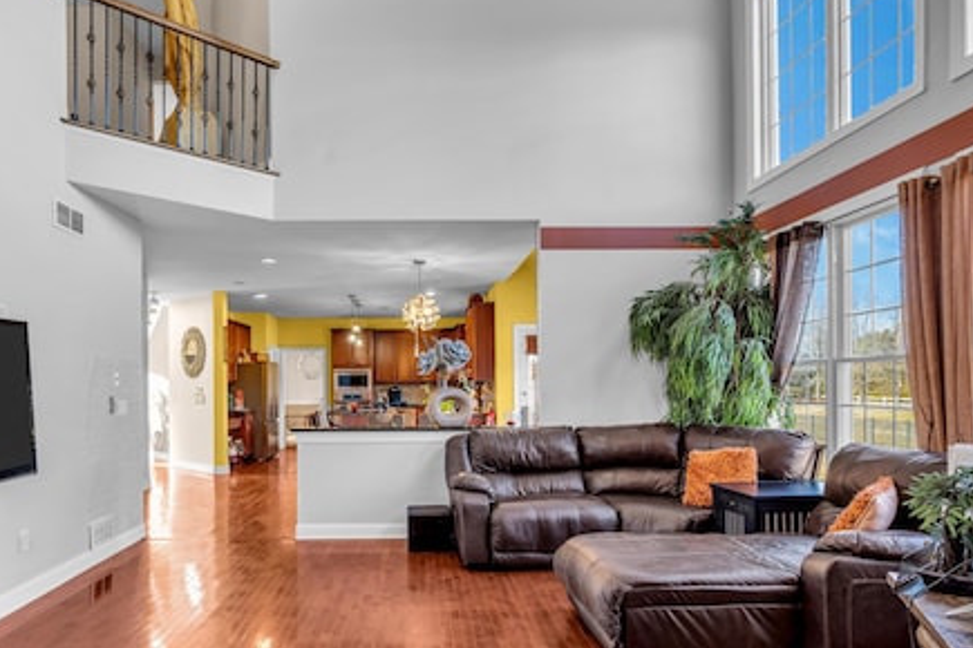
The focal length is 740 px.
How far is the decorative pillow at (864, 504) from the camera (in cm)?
339.5
